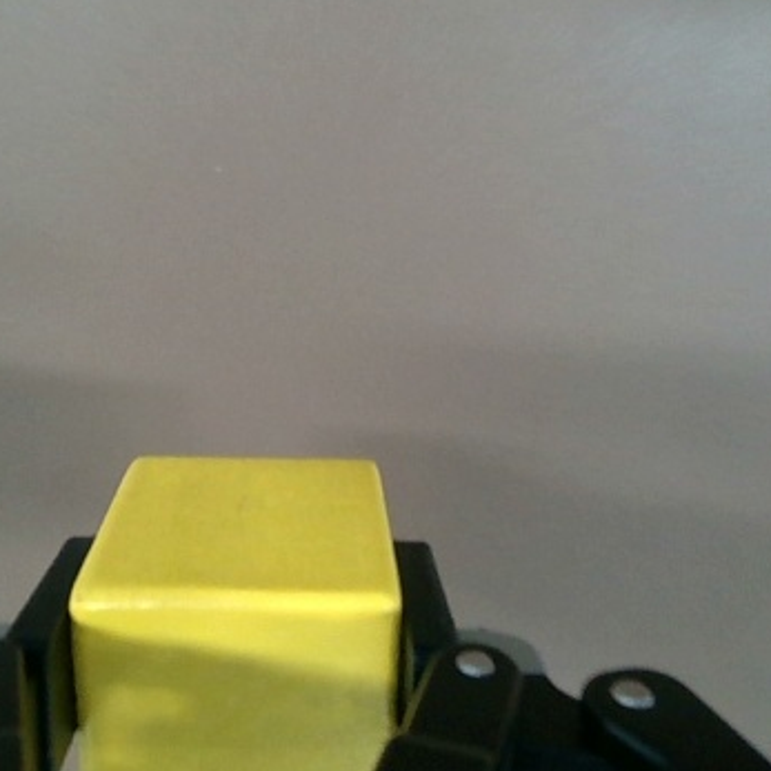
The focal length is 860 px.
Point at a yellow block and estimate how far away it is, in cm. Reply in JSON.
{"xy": [238, 605], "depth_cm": 13.3}
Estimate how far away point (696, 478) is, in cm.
29.6
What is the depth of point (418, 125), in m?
0.274
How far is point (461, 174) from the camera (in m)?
0.277
